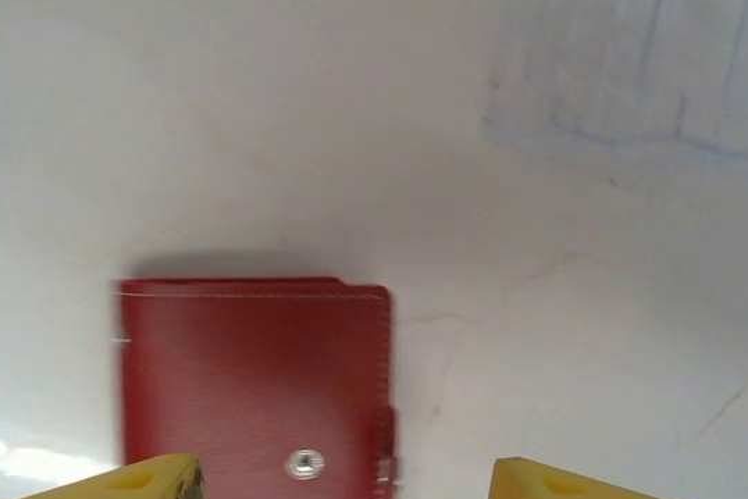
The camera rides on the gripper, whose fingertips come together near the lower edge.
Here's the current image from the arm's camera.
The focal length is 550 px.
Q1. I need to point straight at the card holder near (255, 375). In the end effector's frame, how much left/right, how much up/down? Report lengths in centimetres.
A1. left by 2.6 cm, down by 2.1 cm

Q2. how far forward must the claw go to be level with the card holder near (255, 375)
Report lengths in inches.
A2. 2.3 in

